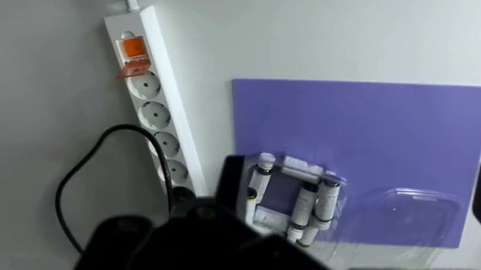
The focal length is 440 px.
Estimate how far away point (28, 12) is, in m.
0.545
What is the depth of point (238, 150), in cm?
61.0
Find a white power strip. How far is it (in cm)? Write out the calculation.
Position in the image: (154, 91)
Endpoints: (137, 112), (181, 99)
Size in the image = √((181 − 137)² + (112 − 99)²) = 46 px
True size ≈ 5.6 cm
Distance = focal length × true size / size in the image = 440 × 5.6 / 46 = 53.6 cm
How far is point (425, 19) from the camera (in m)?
0.518
